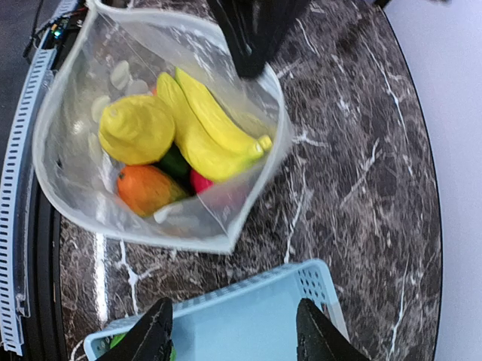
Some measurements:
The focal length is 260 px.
Question: fingertips—the light-blue perforated plastic basket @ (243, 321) distance (mm)? Use a full sentence.
Answer: The distance separating the light-blue perforated plastic basket from the fingertips is 272 millimeters.

